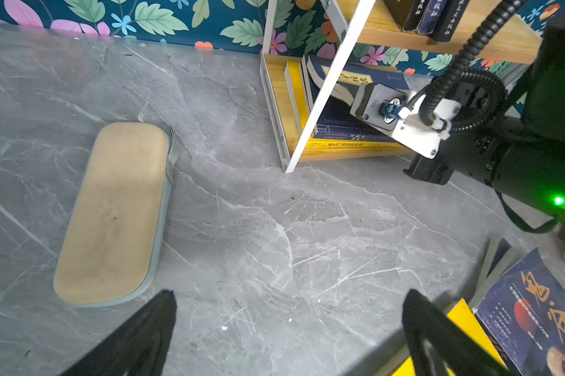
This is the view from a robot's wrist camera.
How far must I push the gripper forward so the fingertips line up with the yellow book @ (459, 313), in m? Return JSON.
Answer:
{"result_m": 0.123}
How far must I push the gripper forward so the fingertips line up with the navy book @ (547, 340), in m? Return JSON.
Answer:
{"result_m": 0.115}
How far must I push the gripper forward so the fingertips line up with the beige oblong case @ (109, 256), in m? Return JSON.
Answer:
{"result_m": 0.089}
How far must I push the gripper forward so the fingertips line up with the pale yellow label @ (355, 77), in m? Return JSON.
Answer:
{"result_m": 0.306}
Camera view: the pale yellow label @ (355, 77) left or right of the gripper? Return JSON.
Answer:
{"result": "right"}
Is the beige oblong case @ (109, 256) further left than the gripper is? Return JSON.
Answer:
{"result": true}
